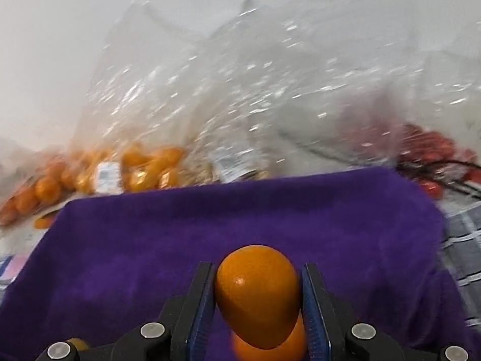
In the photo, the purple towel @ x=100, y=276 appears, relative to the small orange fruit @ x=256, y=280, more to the left.
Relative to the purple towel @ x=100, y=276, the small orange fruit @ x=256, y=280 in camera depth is closer.
